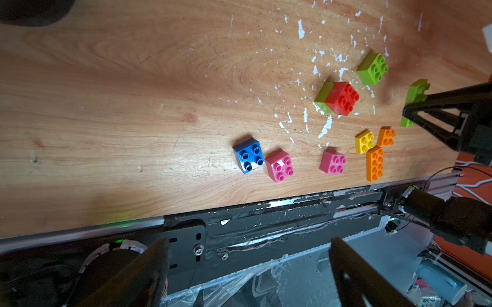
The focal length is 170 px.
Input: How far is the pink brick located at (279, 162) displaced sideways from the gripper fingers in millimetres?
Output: right 44 mm
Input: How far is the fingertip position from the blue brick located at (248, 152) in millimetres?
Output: about 131 mm
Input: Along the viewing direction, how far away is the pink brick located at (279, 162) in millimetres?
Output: about 241 mm
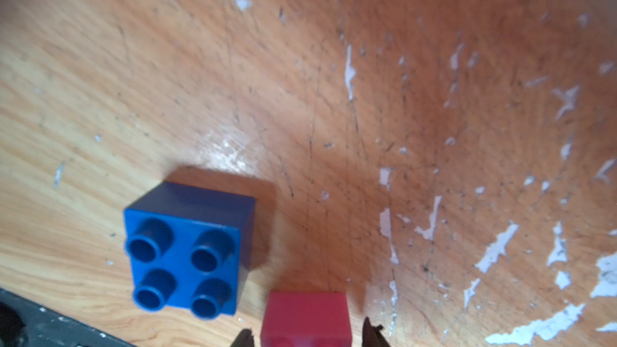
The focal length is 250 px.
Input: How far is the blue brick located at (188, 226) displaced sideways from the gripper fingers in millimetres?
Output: left 33 mm
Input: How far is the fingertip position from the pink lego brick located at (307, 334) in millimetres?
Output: about 17 mm
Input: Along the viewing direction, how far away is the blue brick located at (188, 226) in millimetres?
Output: about 67 mm
